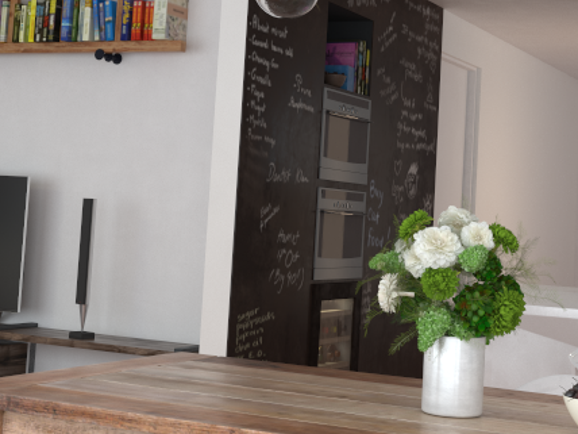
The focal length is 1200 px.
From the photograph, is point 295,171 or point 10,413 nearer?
point 10,413

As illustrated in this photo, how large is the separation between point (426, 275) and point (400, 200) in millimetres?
4458

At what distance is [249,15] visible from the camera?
5301 millimetres

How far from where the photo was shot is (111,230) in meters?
6.26

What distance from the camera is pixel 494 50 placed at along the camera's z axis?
8.46m

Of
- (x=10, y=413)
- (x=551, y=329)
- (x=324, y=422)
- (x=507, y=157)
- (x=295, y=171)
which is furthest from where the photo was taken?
(x=507, y=157)

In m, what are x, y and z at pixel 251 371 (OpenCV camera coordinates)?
(-0.09, 0.39, 3.14)

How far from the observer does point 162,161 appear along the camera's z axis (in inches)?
241

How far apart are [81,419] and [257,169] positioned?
3051 millimetres

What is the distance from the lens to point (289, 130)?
5704mm

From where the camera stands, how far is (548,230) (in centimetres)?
992

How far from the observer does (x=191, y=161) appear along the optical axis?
605 cm

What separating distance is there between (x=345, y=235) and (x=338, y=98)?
73 cm

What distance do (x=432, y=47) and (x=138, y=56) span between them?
203 cm

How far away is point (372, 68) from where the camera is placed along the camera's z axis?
21.4 feet

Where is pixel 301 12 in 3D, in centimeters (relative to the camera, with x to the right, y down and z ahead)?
(3, -48, 282)

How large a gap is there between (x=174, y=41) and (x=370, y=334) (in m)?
1.98

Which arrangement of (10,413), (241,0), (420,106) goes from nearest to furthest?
(10,413)
(241,0)
(420,106)

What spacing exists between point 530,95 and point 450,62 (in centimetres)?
163

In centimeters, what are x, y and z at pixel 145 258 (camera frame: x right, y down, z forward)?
(-73, 21, 616)

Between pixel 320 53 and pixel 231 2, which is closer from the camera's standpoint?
pixel 231 2

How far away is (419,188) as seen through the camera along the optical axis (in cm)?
724

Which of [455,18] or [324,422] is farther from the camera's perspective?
[455,18]
